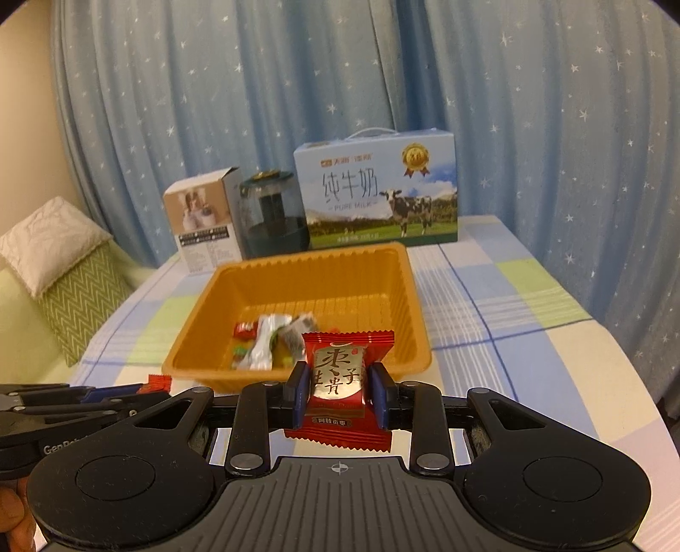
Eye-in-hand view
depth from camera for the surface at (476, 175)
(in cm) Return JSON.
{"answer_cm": 66.7}
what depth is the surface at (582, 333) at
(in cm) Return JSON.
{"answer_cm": 31.5}
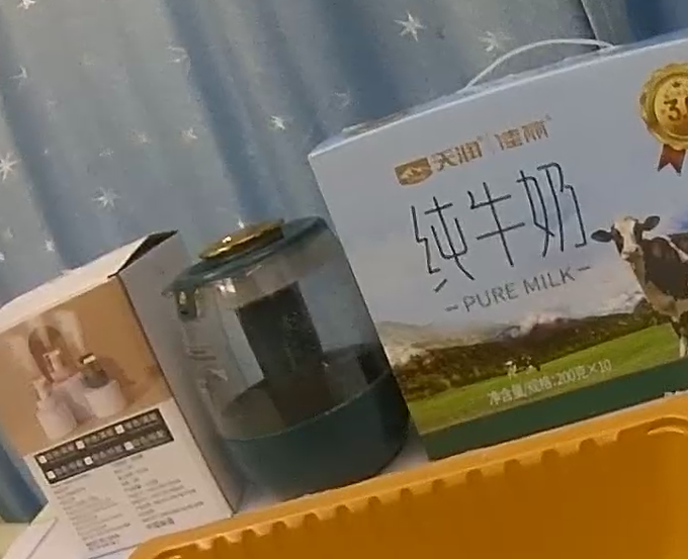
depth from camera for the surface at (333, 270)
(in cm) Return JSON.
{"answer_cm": 45.2}
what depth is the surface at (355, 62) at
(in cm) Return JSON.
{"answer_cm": 73.0}
